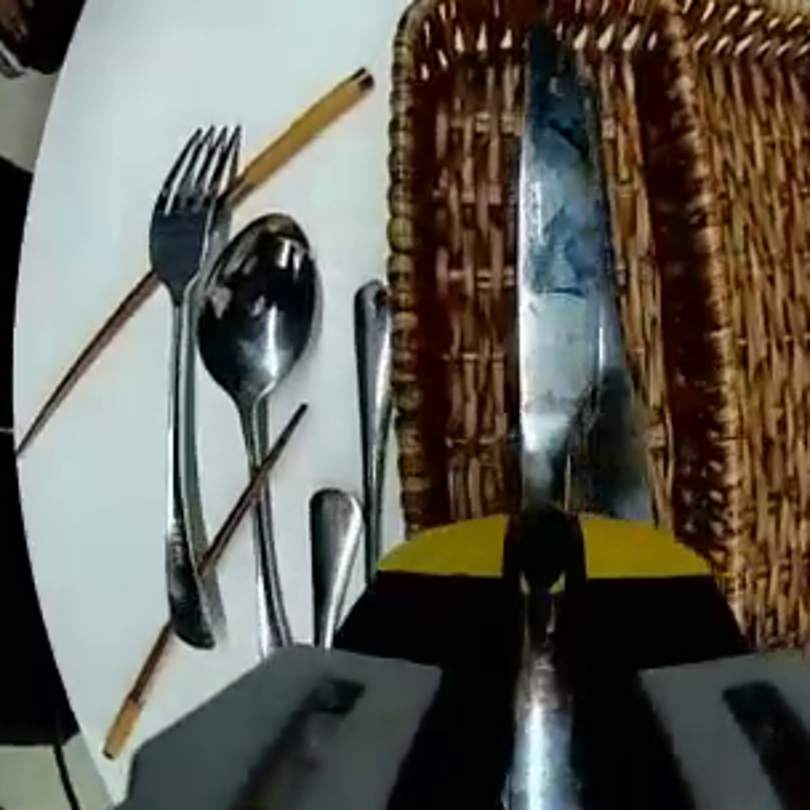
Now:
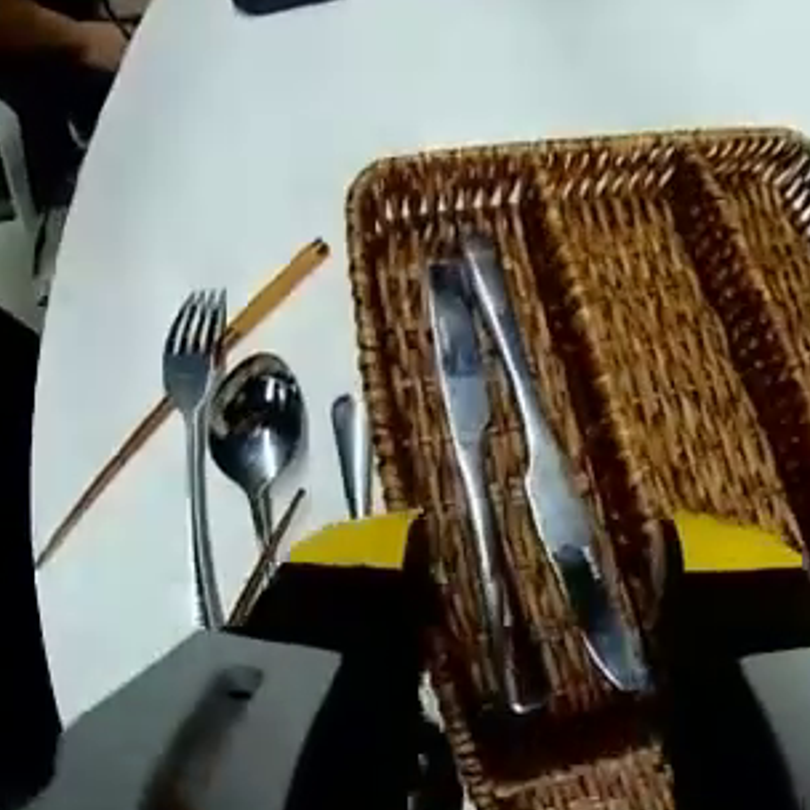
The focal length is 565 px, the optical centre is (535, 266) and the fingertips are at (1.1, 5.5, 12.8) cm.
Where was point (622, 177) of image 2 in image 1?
[770, 42]
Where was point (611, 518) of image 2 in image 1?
[681, 495]
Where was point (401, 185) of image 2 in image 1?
[477, 10]
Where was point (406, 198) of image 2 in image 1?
[484, 27]
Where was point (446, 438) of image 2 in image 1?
[496, 357]
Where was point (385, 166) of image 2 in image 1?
out of view
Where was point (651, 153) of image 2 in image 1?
out of view
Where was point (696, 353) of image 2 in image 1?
out of view
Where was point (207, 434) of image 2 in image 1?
[197, 319]
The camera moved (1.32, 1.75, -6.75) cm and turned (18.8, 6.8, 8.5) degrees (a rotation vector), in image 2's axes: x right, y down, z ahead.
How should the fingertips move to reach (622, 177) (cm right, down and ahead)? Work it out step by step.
Same point in image 1: (770, 42)
Lens distortion: too large to triangulate
Depth ≈ 29.4 cm
Right of the camera = (x − centre x) × depth ÷ focal length = (622 − 535) × 29.4 ÷ 565 = 4.5 cm
Down from the camera = (y − centre y) × depth ÷ focal length = (177 − 266) × 29.4 ÷ 565 = -4.6 cm
From the fingertips = (right, down, depth) − fingertips = (4.5, -4.6, 29.4) − (1.1, 5.5, 12.8) = (3.4, -10.1, 16.6) cm
Is that point where the fingertips would close? no
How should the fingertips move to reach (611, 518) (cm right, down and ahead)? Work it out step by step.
Same point in image 1: (681, 495)
Lens distortion: large, but it has little effect on this depth
Corrected for the turn = (681, 495) rotated by (-18.8, -6.8, -8.5) degrees = (687, 715)
Disparity in y = 715 − 518 = 197 px
Pixels from centre = 715 − 266 = 449 px
Depth = (focal length × move down − pixels from centre × move ahead) ÷ disparity = (565 × 1.75 − 449 × (-6.75)) ÷ 197 = (988.75 − (-3030.75)) ÷ 197 = 4019.5 ÷ 197 = 20.4 cm
Right of the camera ≈ 3.0 cm
Down from the camera ≈ 9.9 cm
From the fingertips = (right, down, depth) − fingertips = (3.0, 9.9, 20.4) − (1.1, 5.5, 12.8) = (1.9, 4.4, 7.6) cm
Is that point where the fingertips would close? no
